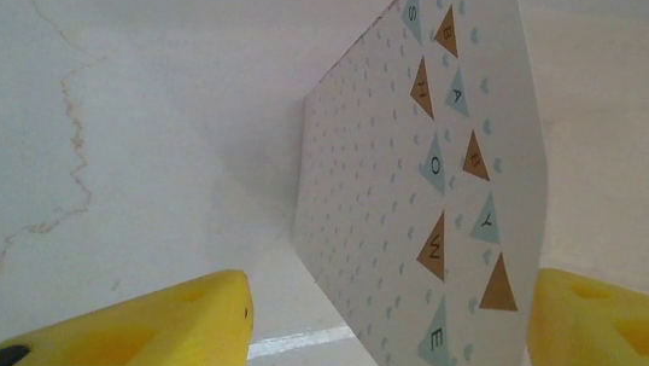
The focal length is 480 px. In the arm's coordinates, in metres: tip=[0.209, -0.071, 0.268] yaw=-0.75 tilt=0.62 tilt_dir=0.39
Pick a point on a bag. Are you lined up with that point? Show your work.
Bag: pixel (403, 190)
Going straight down, the gripper lands at: (285, 203)
Offset right in the picture ≈ 0.019 m
Offset up in the picture ≈ 0.018 m
Picture right, in the arm's axes = (cos(yaw), sin(yaw)) = (cos(-0.75), sin(-0.75)) = (0.732, -0.682)
Picture up, in the arm's axes = (-sin(yaw), cos(yaw)) = (0.682, 0.732)
Move = offset right · picture right + offset up · picture up = 0.019 · (0.732, -0.682) + 0.018 · (0.682, 0.732) = (0.026, 0.000) m
New position = tip + move = (0.209, -0.071) + (0.026, 0.000) = (0.235, -0.071) m
Distance to move = √(0.026² + 0.000²) = 0.026 m
Lined up (within 0.02 m)? 0.026 ≥ 0.02, so no
